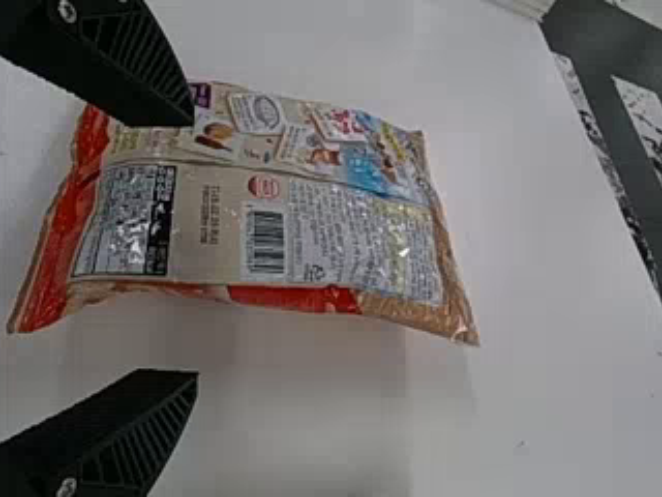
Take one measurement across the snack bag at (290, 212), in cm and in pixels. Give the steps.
True size ≈ 20.6 cm
Edge pixels: (51, 206), (442, 216)
Size in the image = √((442 − 51)² + (216 − 206)²) = 391 px
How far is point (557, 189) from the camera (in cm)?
43.2
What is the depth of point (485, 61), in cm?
48.4
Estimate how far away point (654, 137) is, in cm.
238.2
